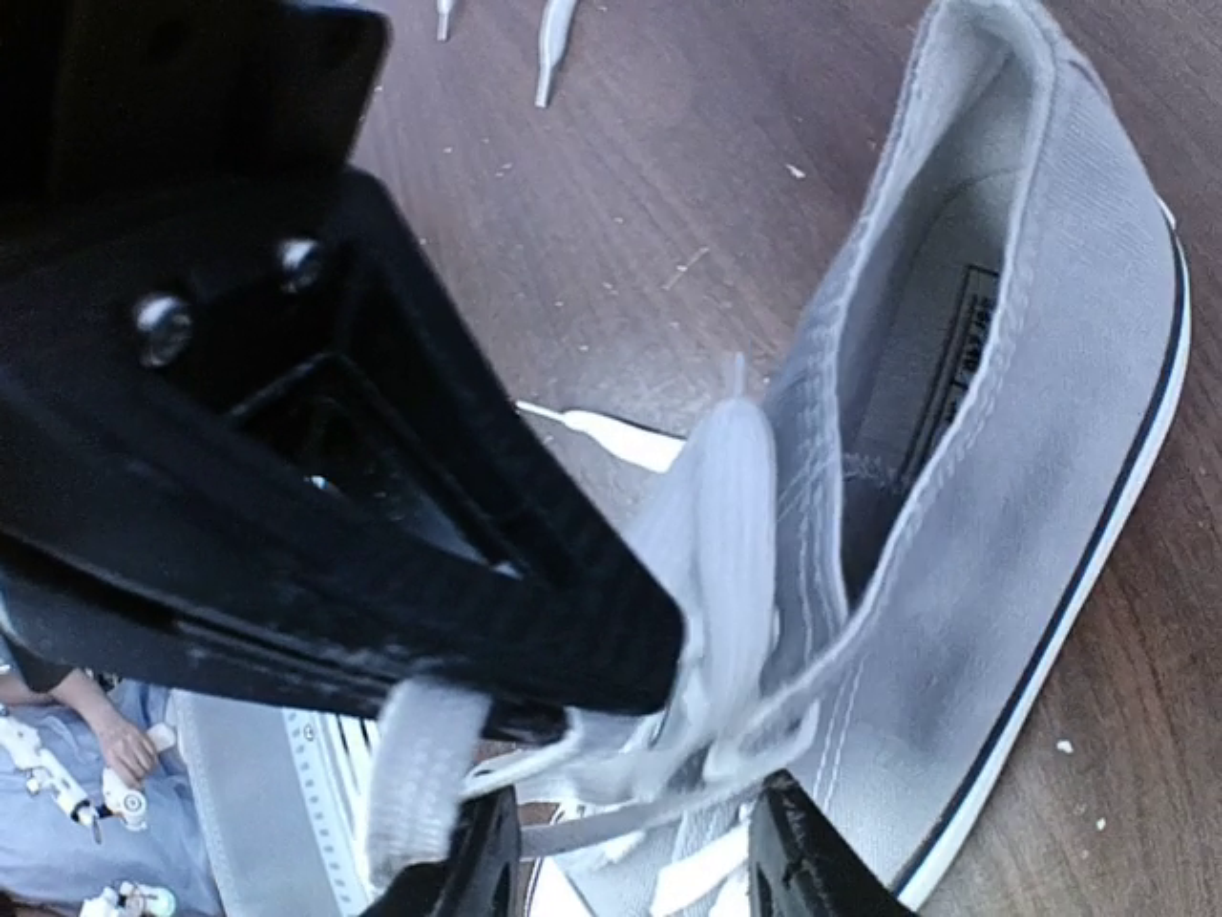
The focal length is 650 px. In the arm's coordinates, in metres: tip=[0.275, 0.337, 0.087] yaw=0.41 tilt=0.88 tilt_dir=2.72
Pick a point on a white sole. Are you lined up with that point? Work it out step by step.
White sole: at (948, 845)
Where the gripper would land if lowered vertically: (680, 780)
Error right in the picture ~ 0.038 m
Error up in the picture ~ -0.025 m
Picture right, in the arm's axes = (cos(yaw), sin(yaw)) = (cos(0.41), sin(0.41)) = (0.917, 0.399)
Picture up, in the arm's axes = (-sin(yaw), cos(yaw)) = (-0.399, 0.917)
Move = error right * picture right + error up * picture up = 0.038 * (0.917, 0.399) + (-0.025) * (-0.399, 0.917) = (0.045, -0.008) m
New position = tip + move = (0.275, 0.337) + (0.045, -0.008) = (0.320, 0.329) m
Distance to move = sqrt(0.045**2 + (-0.008)**2) = 0.046 m
Lined up (within 0.02 m)? 0.046 >= 0.02, so no
